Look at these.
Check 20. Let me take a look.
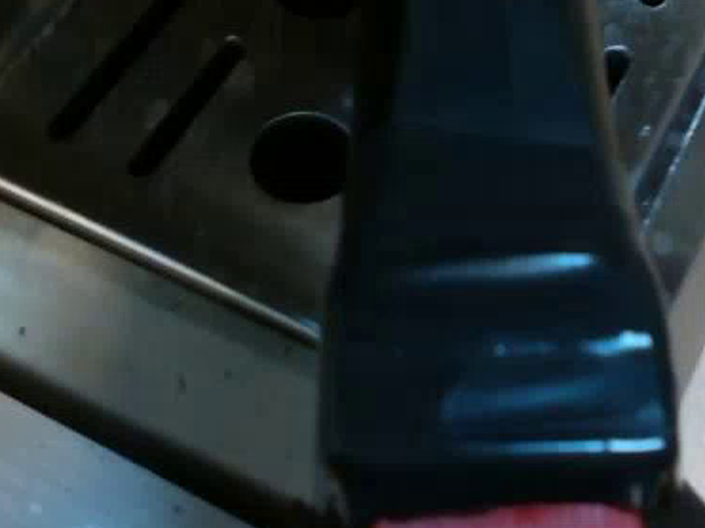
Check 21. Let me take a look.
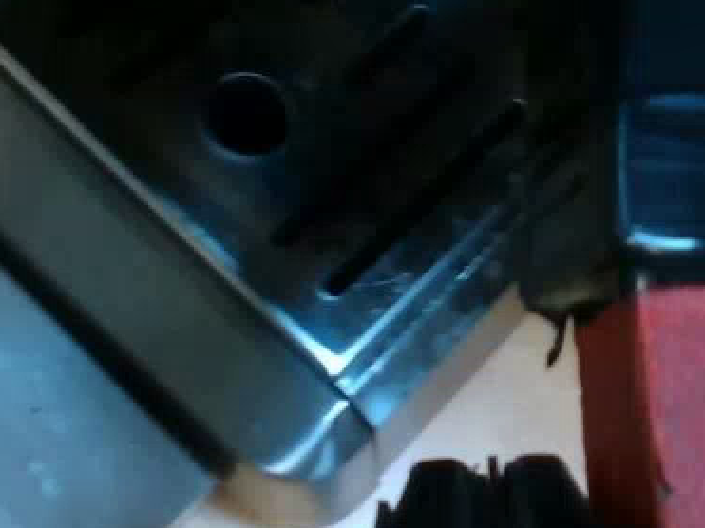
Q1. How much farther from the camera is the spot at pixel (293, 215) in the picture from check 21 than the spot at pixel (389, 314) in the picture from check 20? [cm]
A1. 16.7 cm

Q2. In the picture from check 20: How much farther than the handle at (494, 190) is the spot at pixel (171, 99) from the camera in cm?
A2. 12.1 cm

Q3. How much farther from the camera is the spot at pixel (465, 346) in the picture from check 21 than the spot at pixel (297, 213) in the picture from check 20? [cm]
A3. 6.4 cm

